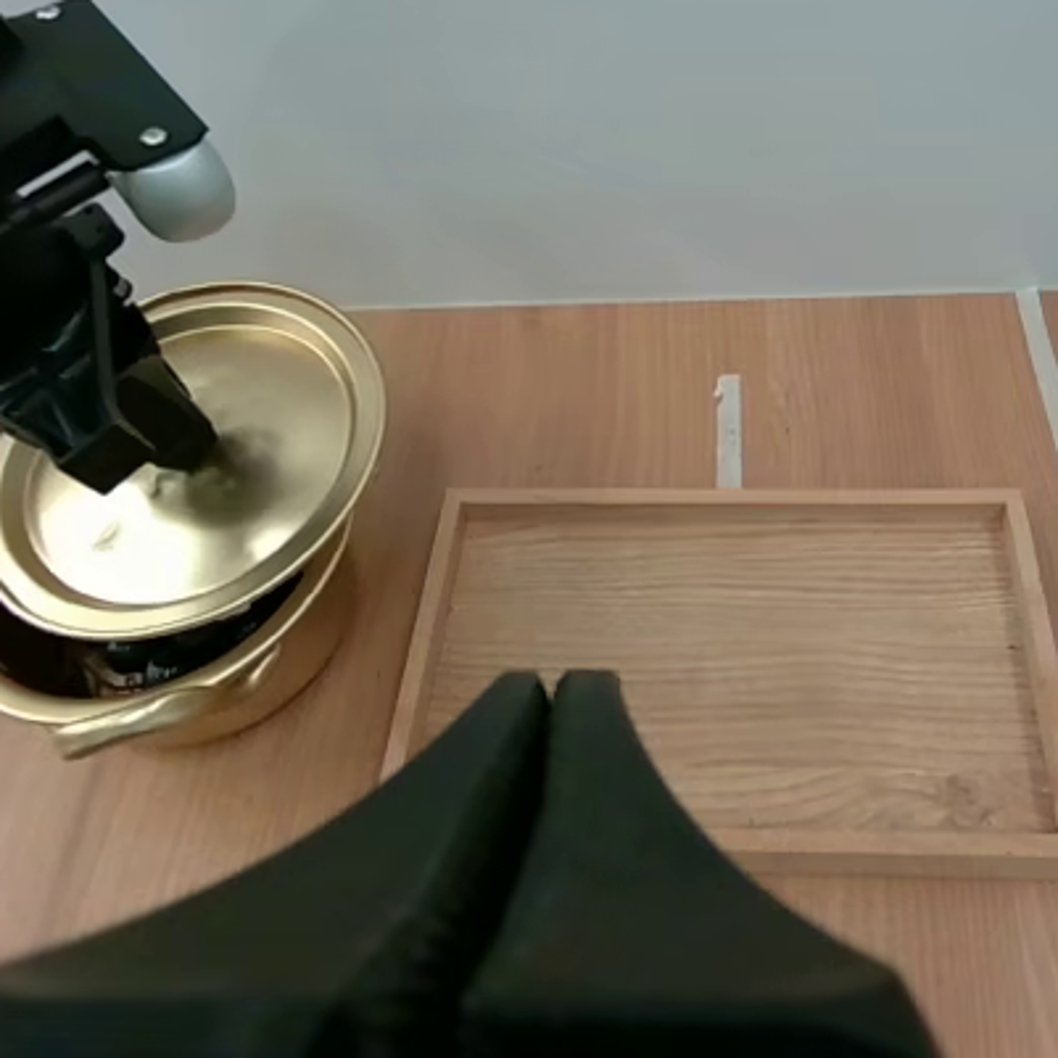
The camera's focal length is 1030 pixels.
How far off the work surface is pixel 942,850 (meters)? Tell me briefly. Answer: Its height is 0.023 meters.
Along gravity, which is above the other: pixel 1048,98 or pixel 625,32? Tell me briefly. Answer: Pixel 625,32 is higher.
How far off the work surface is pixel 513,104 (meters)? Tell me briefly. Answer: It's 0.128 meters up.
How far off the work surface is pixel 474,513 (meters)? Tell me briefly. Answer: Its height is 0.015 meters.
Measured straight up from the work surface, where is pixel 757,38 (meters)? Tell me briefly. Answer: It's 0.155 meters up.
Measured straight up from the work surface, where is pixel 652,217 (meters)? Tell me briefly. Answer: It's 0.058 meters up.
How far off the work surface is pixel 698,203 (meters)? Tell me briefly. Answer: It's 0.065 meters up.
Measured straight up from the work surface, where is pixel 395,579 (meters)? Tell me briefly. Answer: It's 0.000 meters up.
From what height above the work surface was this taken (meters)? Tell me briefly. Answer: The camera is at 0.397 meters.
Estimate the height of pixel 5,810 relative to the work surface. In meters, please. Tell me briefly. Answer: Its height is 0.000 meters.
